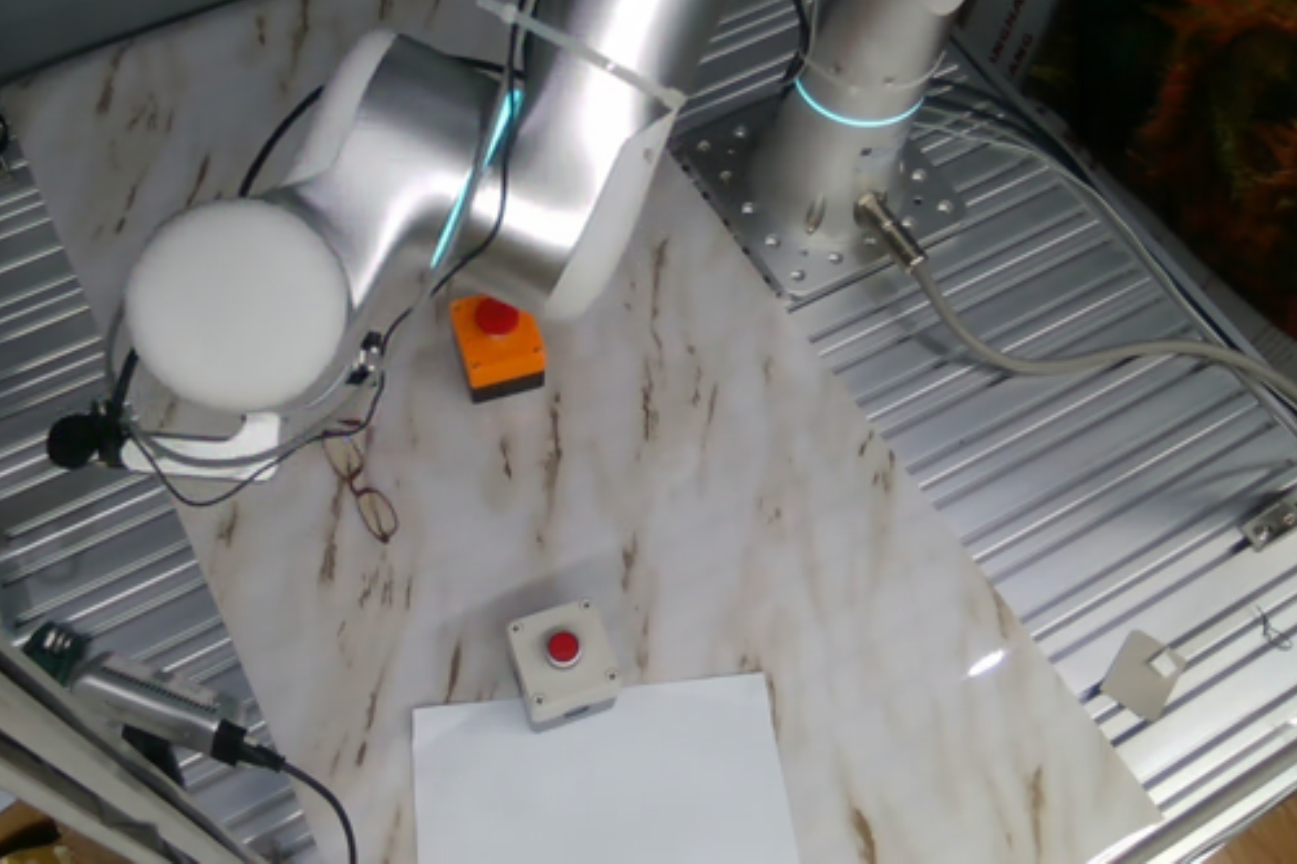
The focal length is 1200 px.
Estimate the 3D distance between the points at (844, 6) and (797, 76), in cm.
10.8
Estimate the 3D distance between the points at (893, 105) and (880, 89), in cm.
2.9
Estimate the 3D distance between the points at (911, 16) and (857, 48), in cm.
5.5
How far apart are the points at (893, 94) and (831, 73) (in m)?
0.06
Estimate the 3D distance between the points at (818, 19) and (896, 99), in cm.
10.2
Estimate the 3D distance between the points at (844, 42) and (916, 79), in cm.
8.1
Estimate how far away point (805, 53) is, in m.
1.07
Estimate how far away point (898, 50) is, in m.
1.00
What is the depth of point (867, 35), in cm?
99.8
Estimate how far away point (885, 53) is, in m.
1.01
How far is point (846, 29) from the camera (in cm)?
100.7
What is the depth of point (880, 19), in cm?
98.1
